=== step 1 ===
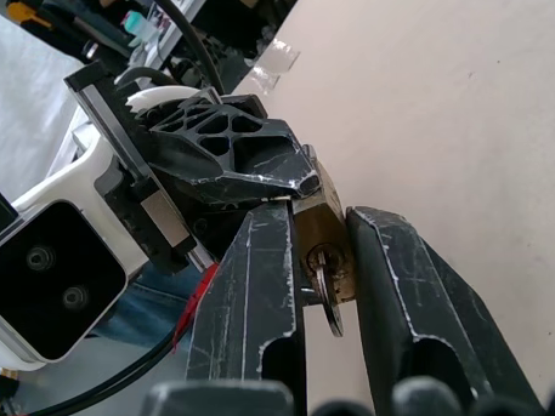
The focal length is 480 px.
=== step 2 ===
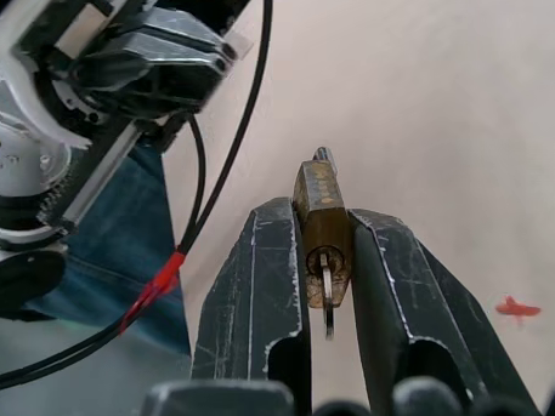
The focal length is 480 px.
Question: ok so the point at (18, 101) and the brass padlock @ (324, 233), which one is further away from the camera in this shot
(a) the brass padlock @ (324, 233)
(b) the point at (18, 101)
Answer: b

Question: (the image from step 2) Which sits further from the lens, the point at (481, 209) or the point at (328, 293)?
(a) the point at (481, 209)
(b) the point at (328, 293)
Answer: a

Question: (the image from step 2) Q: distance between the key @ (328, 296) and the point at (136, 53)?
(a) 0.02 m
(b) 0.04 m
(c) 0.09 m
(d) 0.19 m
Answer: c

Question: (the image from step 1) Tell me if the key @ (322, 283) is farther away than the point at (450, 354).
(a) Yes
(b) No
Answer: a

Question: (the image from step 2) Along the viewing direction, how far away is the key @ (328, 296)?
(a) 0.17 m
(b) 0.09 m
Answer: b

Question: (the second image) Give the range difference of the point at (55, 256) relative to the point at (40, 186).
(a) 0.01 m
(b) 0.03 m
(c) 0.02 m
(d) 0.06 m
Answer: d

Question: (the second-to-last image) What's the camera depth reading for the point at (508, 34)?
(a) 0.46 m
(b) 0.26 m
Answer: b

